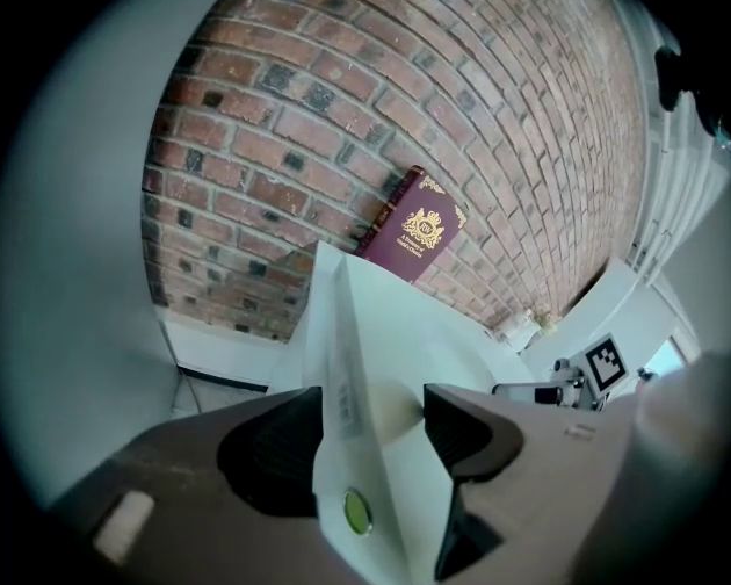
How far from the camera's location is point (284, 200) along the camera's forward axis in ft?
0.932

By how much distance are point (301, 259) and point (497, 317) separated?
0.870m

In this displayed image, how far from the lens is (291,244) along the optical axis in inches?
13.47

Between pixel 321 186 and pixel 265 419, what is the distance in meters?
0.335

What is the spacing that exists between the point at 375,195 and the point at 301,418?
1.141 ft

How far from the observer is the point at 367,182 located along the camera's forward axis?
29.4 centimetres

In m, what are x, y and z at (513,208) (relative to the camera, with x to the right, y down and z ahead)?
(0.399, -0.231, 0.364)

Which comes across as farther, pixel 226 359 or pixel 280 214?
pixel 226 359

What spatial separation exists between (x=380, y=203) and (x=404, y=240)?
0.288 ft

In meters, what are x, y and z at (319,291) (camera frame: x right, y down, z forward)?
(-0.061, -0.001, 0.230)

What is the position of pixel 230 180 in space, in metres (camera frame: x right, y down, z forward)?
(-0.238, -0.199, 0.235)

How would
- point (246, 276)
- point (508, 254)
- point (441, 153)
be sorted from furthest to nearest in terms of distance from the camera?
point (508, 254) → point (246, 276) → point (441, 153)

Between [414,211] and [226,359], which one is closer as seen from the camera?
[414,211]

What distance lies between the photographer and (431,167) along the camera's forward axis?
0.944 feet

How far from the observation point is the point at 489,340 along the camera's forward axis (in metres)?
0.586

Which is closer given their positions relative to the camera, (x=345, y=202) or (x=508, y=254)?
(x=345, y=202)

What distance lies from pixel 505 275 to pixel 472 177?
0.405 metres

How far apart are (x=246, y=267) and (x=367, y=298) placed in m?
0.351

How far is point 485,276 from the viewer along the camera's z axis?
0.517 meters

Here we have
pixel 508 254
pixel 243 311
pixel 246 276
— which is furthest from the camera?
pixel 508 254

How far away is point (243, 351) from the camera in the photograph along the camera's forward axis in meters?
0.490

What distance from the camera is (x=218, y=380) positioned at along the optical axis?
0.460 m

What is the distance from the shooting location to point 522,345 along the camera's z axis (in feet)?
2.226
